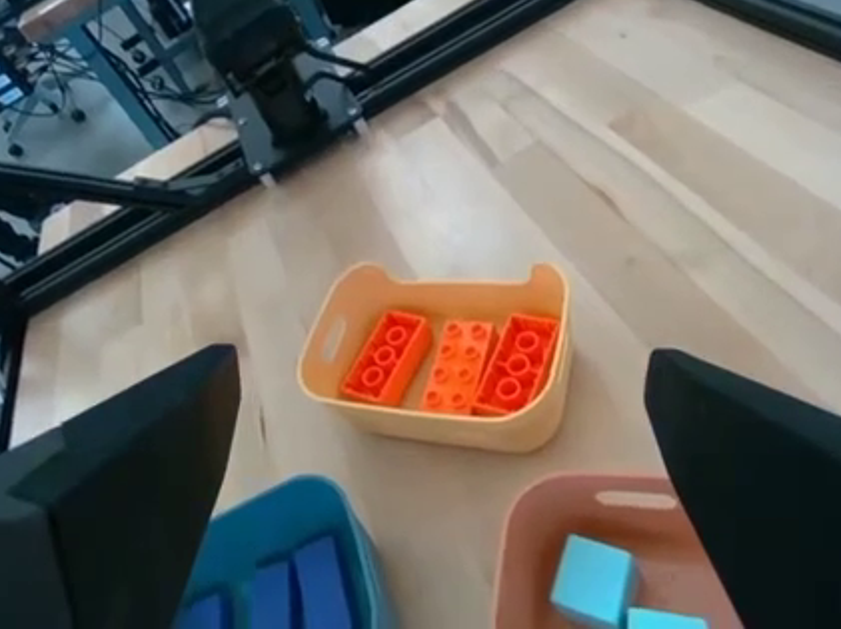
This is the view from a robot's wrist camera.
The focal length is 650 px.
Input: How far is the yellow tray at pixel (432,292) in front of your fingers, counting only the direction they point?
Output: 28.8 cm
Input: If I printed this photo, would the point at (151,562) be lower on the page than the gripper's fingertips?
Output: yes
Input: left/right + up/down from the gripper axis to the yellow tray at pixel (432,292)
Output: 2.2 cm to the right / 10.8 cm down
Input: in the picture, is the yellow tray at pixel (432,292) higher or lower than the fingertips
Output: higher
